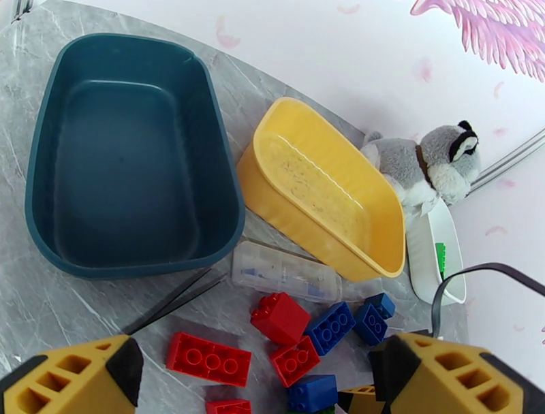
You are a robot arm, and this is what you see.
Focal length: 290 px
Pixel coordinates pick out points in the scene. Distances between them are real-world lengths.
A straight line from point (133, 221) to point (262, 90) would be 30.5 cm long.
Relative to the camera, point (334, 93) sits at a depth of 50.0 cm.
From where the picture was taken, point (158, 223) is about 24.1 cm away.
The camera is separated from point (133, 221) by 22.8 cm.
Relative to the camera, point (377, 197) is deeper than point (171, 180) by 14.4 cm.
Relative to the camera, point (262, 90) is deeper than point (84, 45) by 22.7 cm.
